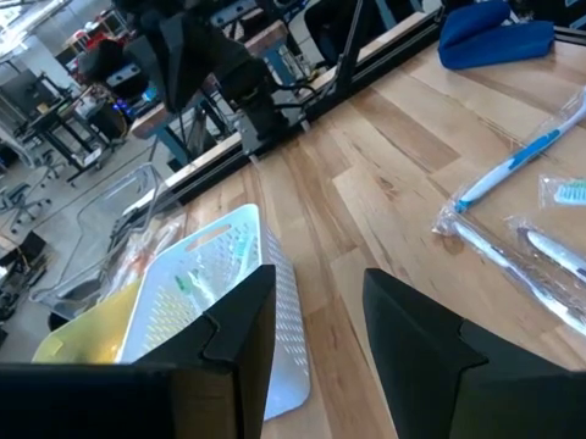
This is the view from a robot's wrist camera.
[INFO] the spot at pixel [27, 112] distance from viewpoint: 489.4 centimetres
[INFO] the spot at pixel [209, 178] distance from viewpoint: 72.5 centimetres
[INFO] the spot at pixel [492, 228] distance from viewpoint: 33.3 centimetres
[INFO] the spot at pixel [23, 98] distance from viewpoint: 483.4 centimetres
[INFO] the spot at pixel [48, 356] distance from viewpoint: 47.7 centimetres
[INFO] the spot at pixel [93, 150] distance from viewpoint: 528.6 centimetres
